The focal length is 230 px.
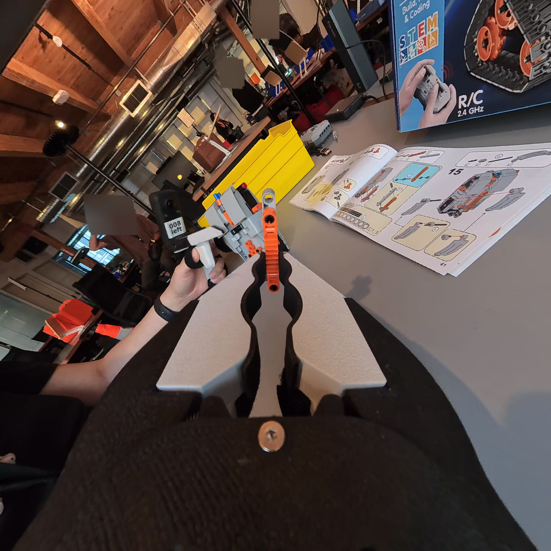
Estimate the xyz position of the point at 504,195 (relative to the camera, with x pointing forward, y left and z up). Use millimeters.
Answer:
(172, -170, 60)

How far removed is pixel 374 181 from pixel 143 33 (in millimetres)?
7513

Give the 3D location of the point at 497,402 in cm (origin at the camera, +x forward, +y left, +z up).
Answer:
(11.3, -10.8, -6.2)

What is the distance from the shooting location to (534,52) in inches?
6.44

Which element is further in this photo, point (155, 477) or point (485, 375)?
point (485, 375)

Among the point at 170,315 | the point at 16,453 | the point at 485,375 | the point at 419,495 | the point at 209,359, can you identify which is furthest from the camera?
the point at 170,315

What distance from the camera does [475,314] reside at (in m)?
0.141

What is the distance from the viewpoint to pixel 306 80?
297.7cm

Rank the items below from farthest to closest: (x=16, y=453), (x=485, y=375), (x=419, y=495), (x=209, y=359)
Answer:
(x=16, y=453), (x=485, y=375), (x=209, y=359), (x=419, y=495)

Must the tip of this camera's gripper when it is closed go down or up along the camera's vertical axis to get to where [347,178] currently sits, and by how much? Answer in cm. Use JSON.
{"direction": "up", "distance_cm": 12.6}

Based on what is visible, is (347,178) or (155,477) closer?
(155,477)

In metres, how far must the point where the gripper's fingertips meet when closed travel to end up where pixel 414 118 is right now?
0.261

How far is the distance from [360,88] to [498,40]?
1.729 feet

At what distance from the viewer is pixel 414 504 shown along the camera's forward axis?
4.1 centimetres

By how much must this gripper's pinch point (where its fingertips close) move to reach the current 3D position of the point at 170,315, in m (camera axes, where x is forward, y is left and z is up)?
(0.276, 0.193, -0.088)

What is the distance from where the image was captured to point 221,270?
41.9cm

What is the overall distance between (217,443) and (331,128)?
0.655m

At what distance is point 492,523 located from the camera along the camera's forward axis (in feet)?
0.136

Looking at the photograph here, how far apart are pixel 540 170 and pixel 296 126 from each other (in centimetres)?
501.4

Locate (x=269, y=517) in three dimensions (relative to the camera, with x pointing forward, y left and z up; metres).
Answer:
(0.040, 0.001, -0.042)

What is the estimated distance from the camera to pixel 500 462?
0.101m

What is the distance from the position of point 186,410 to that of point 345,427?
39mm

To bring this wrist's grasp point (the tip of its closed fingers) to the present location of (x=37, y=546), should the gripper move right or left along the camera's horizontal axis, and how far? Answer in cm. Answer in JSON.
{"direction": "left", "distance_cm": 3.9}

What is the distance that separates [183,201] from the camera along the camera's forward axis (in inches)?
73.01

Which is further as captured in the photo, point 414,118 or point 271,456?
point 414,118

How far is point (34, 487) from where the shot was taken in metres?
0.226
